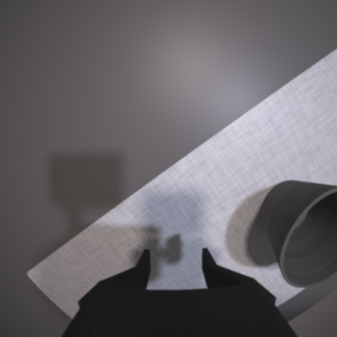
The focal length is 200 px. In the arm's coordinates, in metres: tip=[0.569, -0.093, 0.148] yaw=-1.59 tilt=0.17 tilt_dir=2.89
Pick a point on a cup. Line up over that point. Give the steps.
Cup: pixel (316, 232)
Going straight down, the gripper lands at: (177, 225)
Offset right in the image ~ 0.145 m
Offset up in the image ~ -0.005 m
Image right, in the arm's axes = (cos(yaw), sin(yaw)) = (cos(-1.59), sin(-1.59)) = (-0.019, -1.000)
Image up, in the arm's axes = (-sin(yaw), cos(yaw)) = (1.000, -0.019)
Move = offset right * image right + offset up * image up = 0.145 * (-0.019, -1.000) + (-0.005) * (1.000, -0.019) = (-0.008, -0.145) m
New position = tip + move = (0.569, -0.093) + (-0.008, -0.145) = (0.561, -0.238) m
Distance to move = sqrt((-0.008)**2 + (-0.145)**2) = 0.145 m
Lined up before moving (within 0.02 m)? 0.145 >= 0.02, so no
